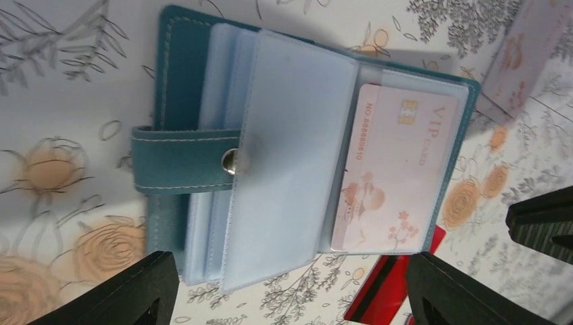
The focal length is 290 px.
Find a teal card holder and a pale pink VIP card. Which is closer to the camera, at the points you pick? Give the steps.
Teal card holder: at (180, 147), depth ≈ 9.1 cm
Pale pink VIP card: at (401, 139), depth ≈ 14.5 cm
Depths: 9.1 < 14.5
Closer to the camera: teal card holder
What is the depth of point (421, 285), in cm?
8.4
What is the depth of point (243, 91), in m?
0.097
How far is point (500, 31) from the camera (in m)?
0.177
